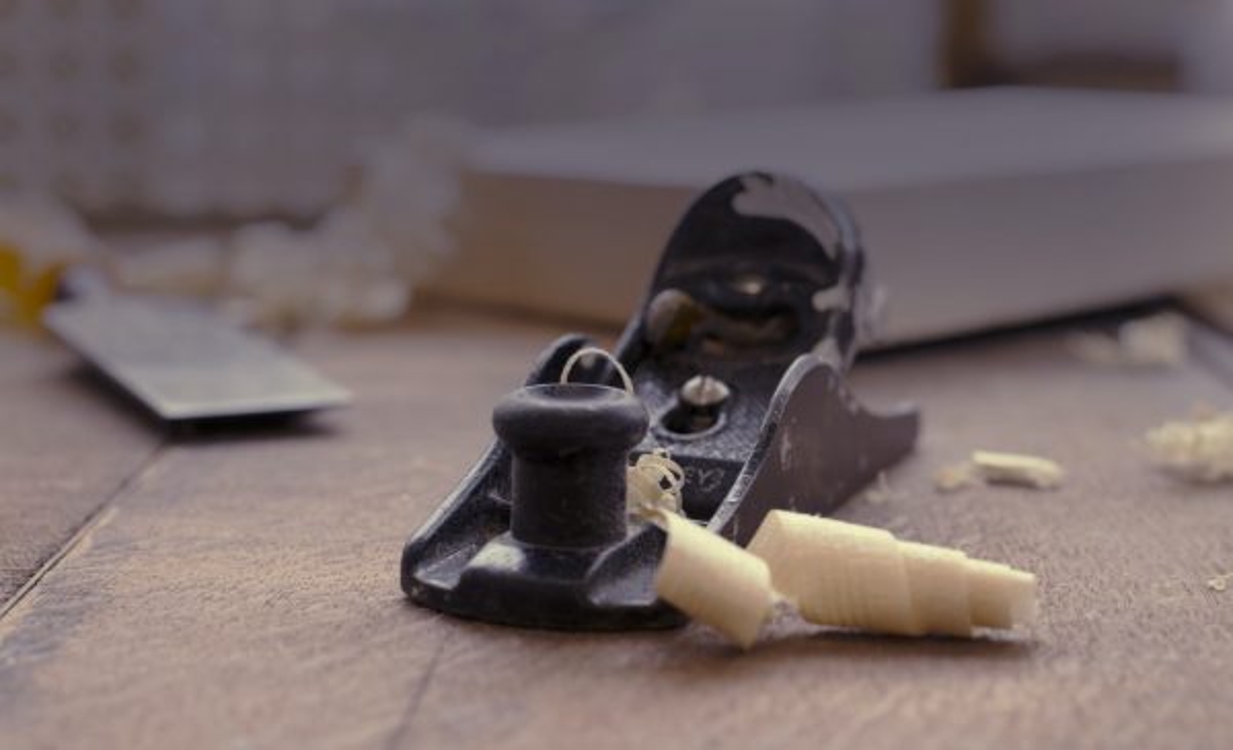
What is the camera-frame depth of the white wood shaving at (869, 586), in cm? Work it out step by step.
Edges: (655, 584), (1035, 577)
Physical size across the line of sight ≈ 5.9 cm
Apparent size = sqrt((1035 - 655)^2 + (584 - 577)^2) = 380 px
Focal length ≈ 2570 px
Depth = focal length * physical size / apparent size = 2570 * 5.9 / 380 = 39.9 cm
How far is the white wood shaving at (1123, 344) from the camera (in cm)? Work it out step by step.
Edges: (1065, 342), (1188, 338)
Physical size across the line of sight ≈ 3.2 cm
Apparent size = sqrt((1188 - 1065)^2 + (342 - 338)^2) = 123 px
Depth = focal length * physical size / apparent size = 2570 * 3.2 / 123 = 66.9 cm
